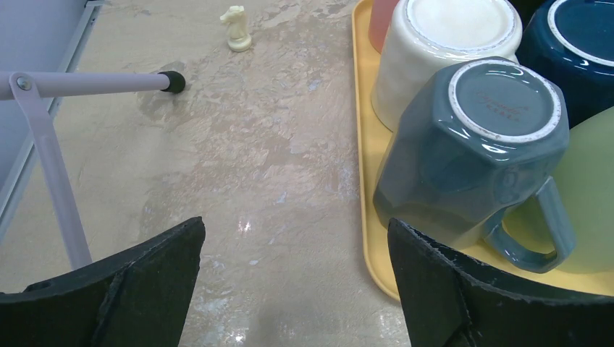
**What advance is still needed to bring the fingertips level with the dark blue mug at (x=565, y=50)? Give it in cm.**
9.7cm.

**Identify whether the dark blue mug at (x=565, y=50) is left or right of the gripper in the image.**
Right.

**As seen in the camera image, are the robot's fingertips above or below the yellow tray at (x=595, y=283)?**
Above.

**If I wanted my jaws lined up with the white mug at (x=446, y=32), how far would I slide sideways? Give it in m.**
0.092m right.

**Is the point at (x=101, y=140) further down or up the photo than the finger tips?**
Up.

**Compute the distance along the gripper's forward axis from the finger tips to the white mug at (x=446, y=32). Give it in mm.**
114mm.

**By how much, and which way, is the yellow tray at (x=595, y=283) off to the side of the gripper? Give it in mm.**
192mm right.

